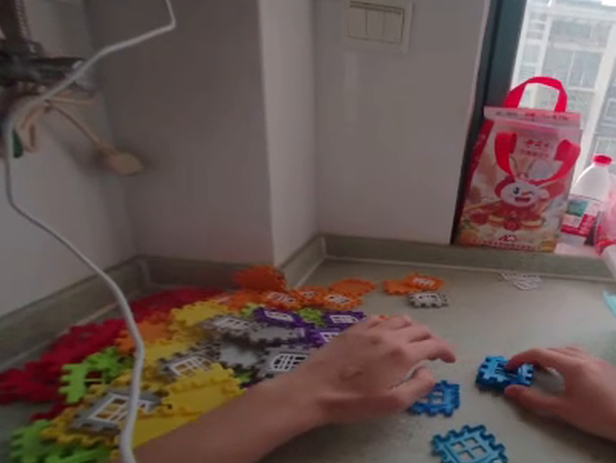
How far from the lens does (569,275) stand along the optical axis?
2.277ft

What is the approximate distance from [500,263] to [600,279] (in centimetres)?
17.2

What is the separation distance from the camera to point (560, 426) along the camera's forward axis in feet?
1.176

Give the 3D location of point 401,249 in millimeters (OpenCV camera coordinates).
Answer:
(155, 40, 808)

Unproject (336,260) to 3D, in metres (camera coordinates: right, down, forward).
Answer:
(0.046, 0.060, 0.776)

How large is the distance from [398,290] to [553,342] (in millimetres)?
238

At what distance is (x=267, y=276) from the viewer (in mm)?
661

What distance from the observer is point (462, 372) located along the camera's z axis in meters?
0.454

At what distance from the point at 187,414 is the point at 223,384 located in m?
0.040

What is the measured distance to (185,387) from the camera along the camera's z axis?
45.1 centimetres

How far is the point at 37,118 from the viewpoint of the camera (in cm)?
53.6

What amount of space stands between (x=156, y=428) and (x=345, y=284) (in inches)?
13.44

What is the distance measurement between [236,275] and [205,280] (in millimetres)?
46

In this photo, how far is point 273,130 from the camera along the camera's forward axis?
0.599 meters

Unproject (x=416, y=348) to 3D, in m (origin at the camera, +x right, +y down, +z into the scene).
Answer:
(0.091, 0.135, 0.404)

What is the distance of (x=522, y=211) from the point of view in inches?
26.84

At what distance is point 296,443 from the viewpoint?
1.299 ft
